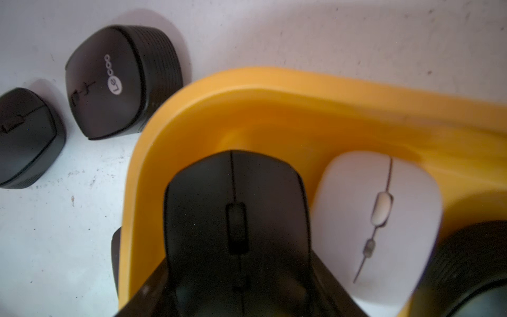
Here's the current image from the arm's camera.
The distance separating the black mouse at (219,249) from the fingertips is 1.3 in.
